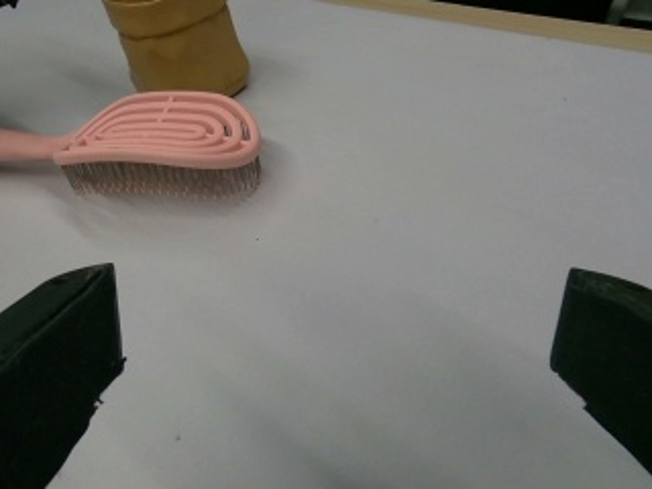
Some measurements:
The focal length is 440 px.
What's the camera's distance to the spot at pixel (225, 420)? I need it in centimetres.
Around 15.9 cm.
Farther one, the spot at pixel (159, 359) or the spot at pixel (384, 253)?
The spot at pixel (384, 253) sits farther back.
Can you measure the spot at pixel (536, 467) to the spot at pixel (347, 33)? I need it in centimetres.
About 35.3 cm, straight-line.
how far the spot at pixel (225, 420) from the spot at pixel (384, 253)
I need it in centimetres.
Roughly 10.1 cm.
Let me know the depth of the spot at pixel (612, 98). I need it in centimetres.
Roughly 28.4 cm from the viewpoint.
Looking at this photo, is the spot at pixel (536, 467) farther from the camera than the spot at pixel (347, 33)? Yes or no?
no
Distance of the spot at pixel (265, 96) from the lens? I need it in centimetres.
Around 32.1 cm.
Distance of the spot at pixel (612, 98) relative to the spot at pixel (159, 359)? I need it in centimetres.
Close to 29.9 cm.
